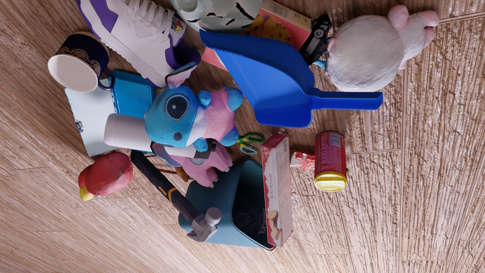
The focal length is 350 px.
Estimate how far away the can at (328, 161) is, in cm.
75.8
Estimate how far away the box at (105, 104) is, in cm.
78.8
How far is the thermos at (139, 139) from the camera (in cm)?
75.8
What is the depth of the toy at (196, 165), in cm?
85.5
